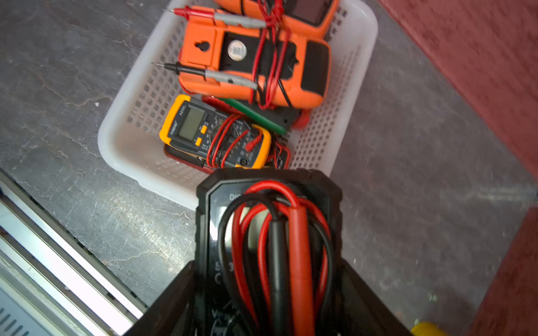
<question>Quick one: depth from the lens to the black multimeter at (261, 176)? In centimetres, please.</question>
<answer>approximately 8.1 cm</answer>
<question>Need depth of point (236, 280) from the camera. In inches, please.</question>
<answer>approximately 2.9 in</answer>
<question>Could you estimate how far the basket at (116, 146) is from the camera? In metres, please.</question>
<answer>approximately 0.210 m</answer>
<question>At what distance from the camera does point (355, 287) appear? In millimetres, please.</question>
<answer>approximately 66 mm</answer>
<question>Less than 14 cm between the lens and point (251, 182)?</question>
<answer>yes</answer>
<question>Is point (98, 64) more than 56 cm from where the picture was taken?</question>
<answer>no</answer>
